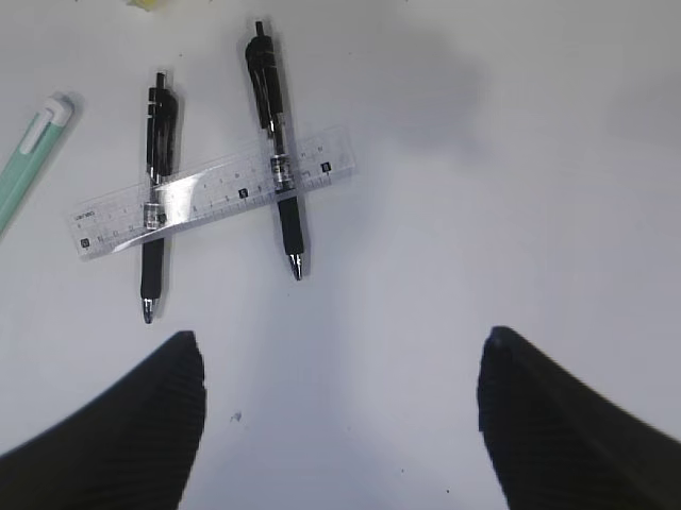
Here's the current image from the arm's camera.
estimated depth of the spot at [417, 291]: 12.0 in
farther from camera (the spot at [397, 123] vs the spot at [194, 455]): the spot at [397, 123]
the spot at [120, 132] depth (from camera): 12.3 in
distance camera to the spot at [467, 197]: 11.6 in
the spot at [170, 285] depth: 12.6 in
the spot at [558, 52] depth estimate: 11.1 in
